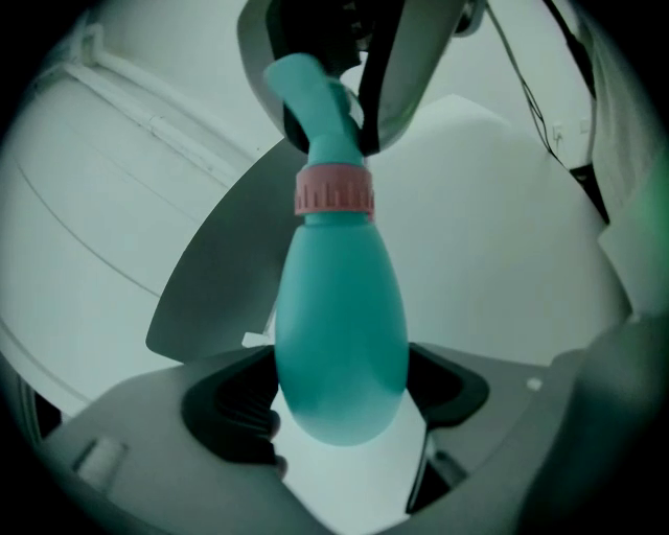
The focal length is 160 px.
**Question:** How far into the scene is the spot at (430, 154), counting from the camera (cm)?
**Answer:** roughly 25.2 centimeters

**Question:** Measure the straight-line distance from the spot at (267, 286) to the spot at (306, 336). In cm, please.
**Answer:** roughly 34.3 centimeters

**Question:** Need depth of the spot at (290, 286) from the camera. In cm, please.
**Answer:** roughly 7.1 centimeters

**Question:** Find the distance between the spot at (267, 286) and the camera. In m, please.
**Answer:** roughly 0.370 meters

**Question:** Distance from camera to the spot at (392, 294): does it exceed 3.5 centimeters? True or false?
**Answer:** true

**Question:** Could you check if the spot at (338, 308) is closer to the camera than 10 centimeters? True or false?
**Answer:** true

